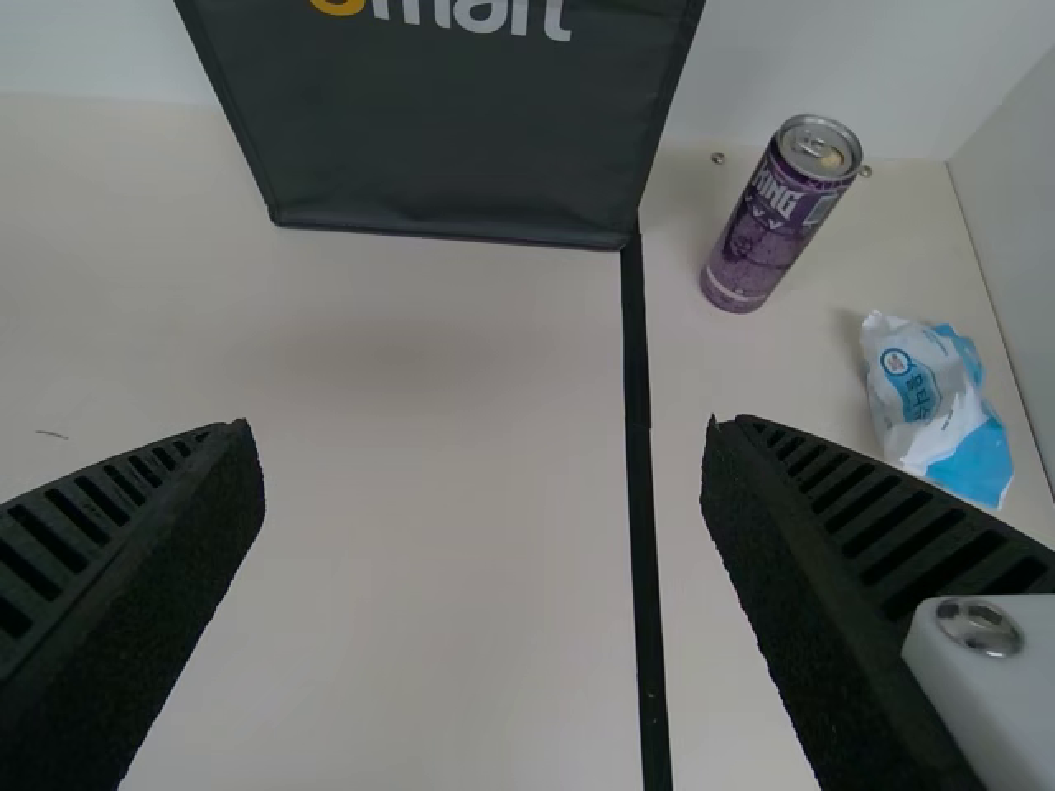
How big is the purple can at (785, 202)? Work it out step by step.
Real span ≈ 15.4 cm
Edge pixels: (720, 307), (835, 123)
Span in the image = √((835 - 720)² + (307 - 123)²) = 217 px
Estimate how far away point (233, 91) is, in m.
0.413
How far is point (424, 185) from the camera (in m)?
0.487
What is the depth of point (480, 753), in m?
0.380
